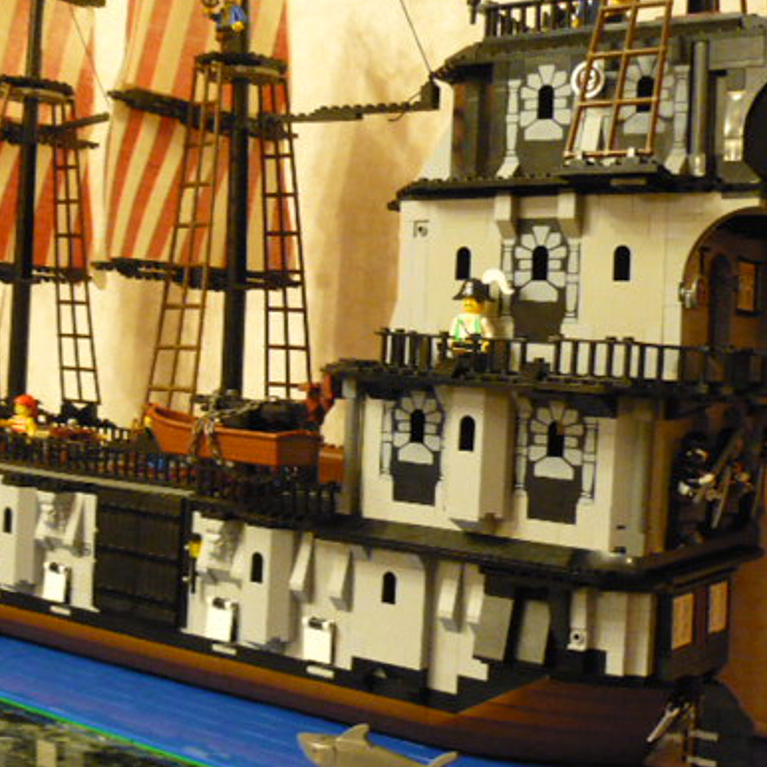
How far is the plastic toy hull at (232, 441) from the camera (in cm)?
71.1
